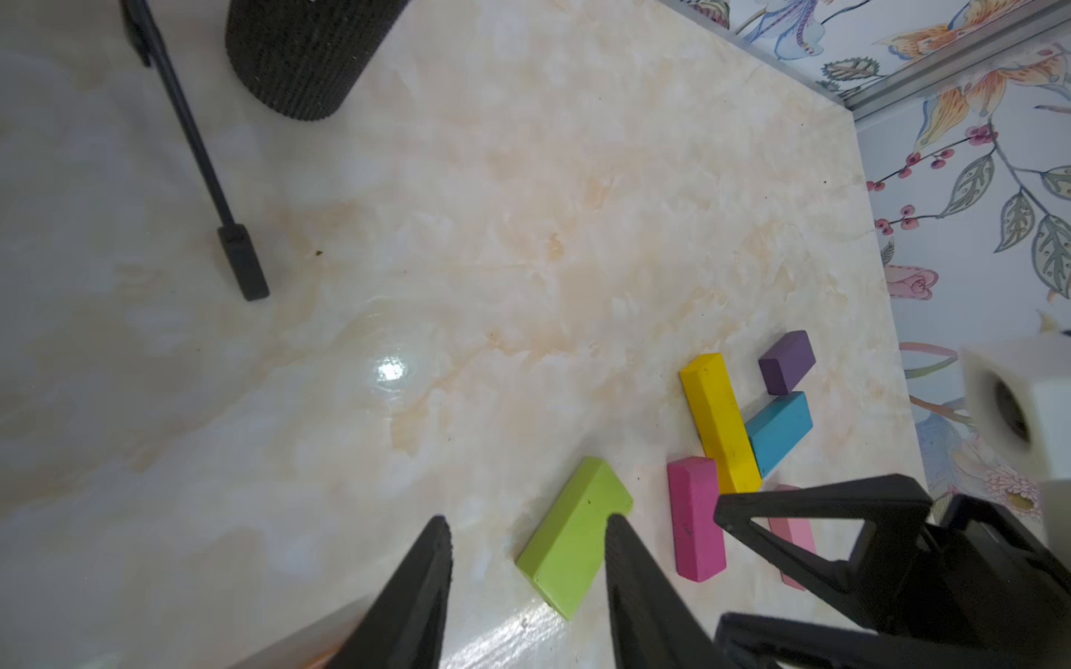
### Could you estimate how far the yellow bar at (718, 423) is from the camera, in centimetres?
23.9

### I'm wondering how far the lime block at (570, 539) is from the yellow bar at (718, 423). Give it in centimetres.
12.7

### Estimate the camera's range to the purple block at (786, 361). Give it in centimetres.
29.7

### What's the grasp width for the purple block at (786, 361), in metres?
0.035

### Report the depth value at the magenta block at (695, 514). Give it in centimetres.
21.6

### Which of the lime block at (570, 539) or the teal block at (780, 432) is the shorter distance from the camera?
lime block

